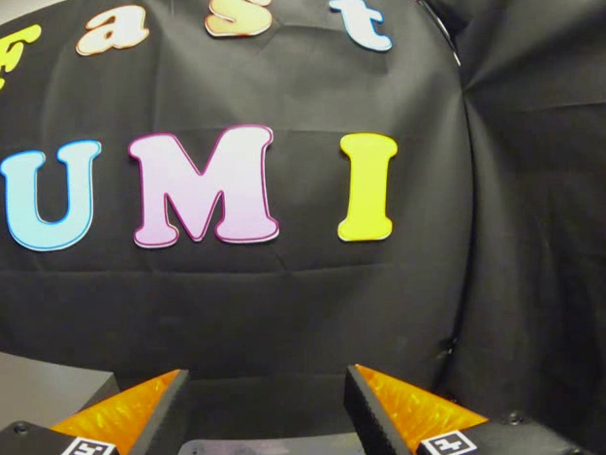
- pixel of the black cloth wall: column 222, row 300
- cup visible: 0.
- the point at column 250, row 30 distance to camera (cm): 70.3
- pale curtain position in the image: No pale curtain in view.
